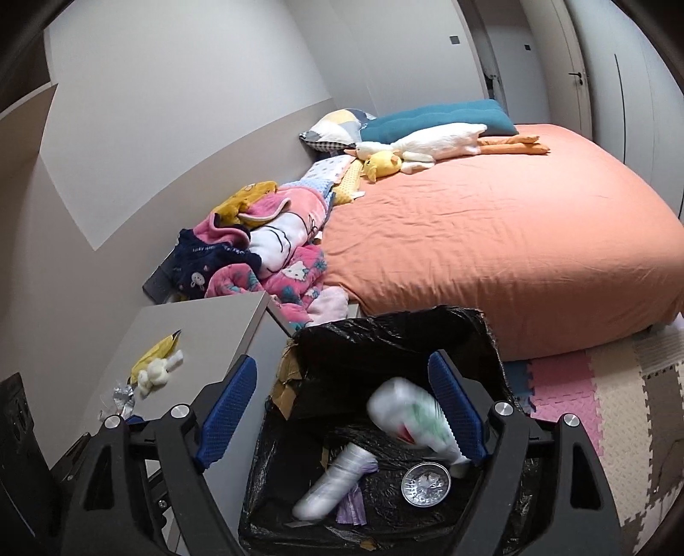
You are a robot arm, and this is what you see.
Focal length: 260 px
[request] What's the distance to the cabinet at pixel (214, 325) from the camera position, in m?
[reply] 0.384 metres
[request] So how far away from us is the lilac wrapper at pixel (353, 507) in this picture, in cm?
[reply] 34.7 centimetres
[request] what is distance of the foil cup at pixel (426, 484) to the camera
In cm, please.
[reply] 33.3 centimetres
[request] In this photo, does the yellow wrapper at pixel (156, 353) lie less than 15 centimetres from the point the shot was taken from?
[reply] no
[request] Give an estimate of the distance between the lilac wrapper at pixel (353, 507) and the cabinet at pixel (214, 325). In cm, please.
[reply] 40.2 centimetres
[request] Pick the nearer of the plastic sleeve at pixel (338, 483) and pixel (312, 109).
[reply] the plastic sleeve at pixel (338, 483)
